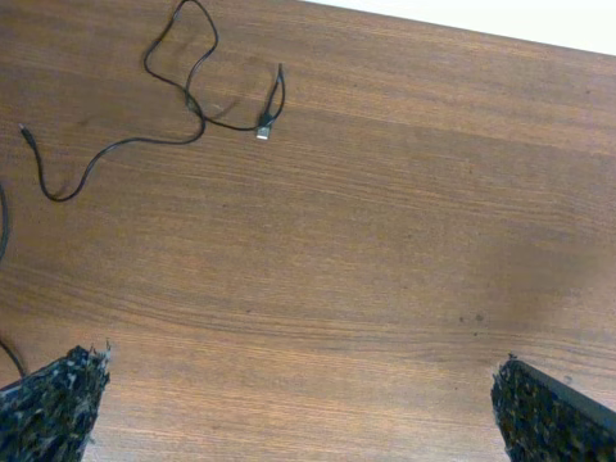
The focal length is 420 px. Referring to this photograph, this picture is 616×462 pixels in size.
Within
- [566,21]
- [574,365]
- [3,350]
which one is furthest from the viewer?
[566,21]

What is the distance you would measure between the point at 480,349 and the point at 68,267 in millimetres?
457

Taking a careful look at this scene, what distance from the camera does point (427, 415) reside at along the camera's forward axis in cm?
44.5

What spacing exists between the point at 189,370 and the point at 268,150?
0.256 m

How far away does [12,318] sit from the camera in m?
0.423

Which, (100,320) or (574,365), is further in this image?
(574,365)

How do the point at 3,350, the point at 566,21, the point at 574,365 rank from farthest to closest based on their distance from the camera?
the point at 566,21 → the point at 574,365 → the point at 3,350

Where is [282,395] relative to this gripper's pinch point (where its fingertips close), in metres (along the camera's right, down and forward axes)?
(-0.025, 0.139, 0.339)

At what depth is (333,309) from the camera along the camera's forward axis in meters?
0.457

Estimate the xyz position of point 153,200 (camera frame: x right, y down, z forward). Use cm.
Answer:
(-17.2, -3.3, 46.1)

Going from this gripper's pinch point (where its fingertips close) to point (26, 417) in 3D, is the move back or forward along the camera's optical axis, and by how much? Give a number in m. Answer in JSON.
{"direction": "back", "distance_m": 0.026}

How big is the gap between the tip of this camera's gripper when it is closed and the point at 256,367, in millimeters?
363

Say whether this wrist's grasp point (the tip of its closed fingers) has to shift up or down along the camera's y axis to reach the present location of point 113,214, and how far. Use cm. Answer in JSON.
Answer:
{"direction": "up", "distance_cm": 5.1}

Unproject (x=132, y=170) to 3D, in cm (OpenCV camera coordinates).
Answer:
(-19.7, -6.8, 46.6)

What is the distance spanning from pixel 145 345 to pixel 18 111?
303 millimetres

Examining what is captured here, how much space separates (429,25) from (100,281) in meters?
0.507

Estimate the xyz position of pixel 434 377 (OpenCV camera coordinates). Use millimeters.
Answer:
(138, 160, 453)

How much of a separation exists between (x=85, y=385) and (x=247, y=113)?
440mm

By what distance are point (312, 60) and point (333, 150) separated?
120 mm

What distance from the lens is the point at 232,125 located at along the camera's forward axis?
488mm

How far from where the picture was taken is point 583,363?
0.472 meters

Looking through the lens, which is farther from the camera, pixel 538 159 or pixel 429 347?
pixel 538 159

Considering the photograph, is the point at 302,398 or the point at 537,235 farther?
the point at 537,235

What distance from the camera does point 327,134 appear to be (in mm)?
497

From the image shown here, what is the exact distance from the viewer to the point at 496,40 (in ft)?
1.793

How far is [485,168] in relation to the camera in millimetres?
508

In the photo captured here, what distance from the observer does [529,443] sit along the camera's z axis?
8.5 centimetres
